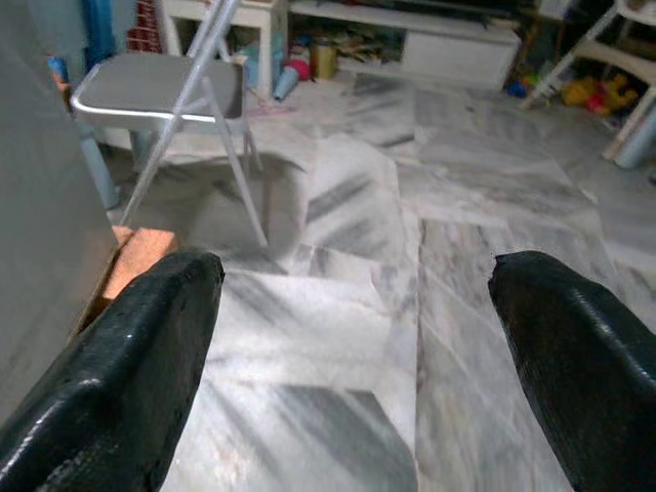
the spot at <202, 419> distance from viewpoint: 810 mm
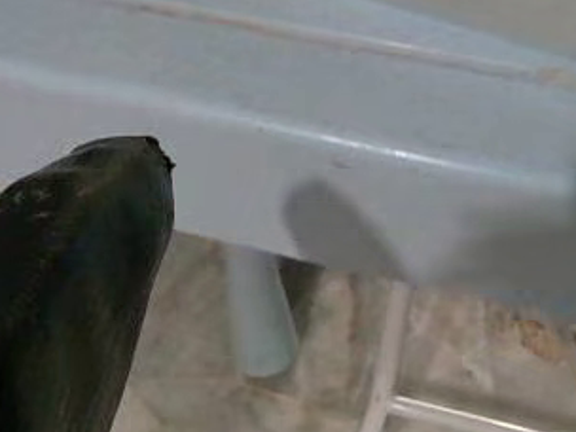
the spot at <298, 122> distance from viewpoint: 155 mm
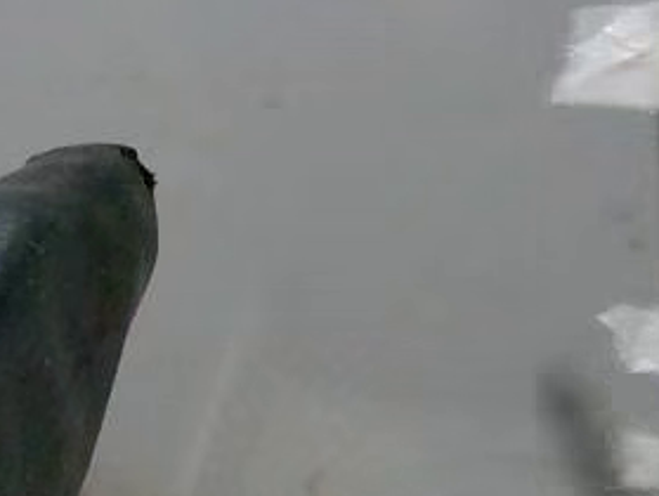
the spot at <537, 100> distance from viewpoint: 264 mm
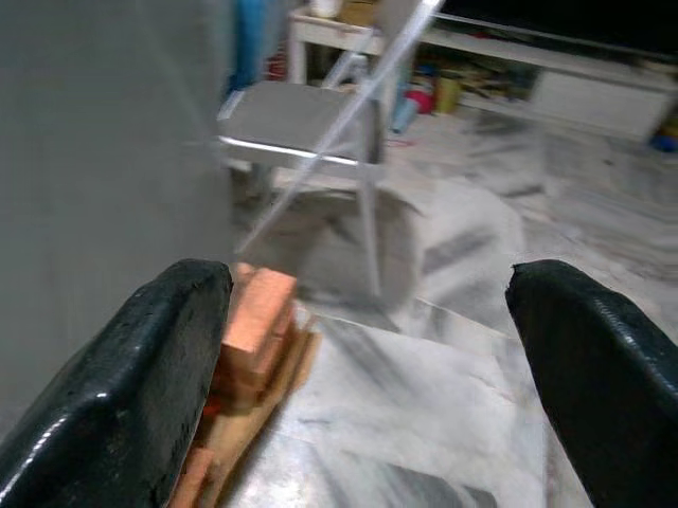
the spot at <348, 150> distance from viewpoint: 848 mm
